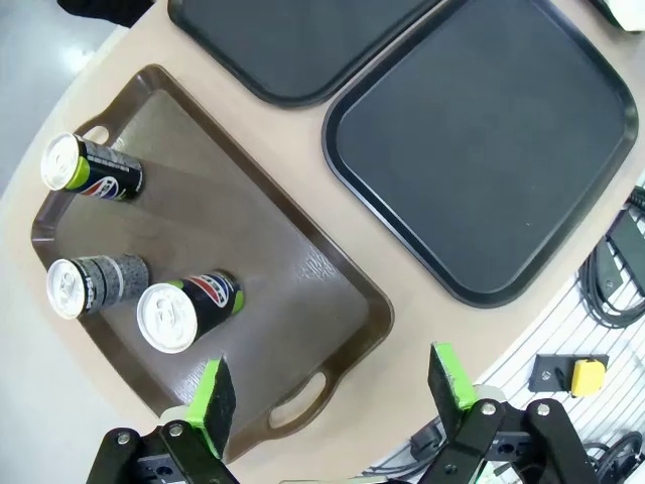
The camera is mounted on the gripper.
**Question:** From this vantage point, how far off is the brown tray at 273,253, in centimeters? Roughly is fine. Tell me briefly.
**Answer:** Estimated at 36 cm.

**Question:** Which of these two is further from the camera: the surface at 295,211, the surface at 483,440? Answer in a sentence.
**Answer:** My answer is the surface at 295,211.

**Question:** How much distance separates the camera from the surface at 399,117, in centimeters? Roughly is fine. Tell me briefly.
**Answer:** Approximately 34 cm.

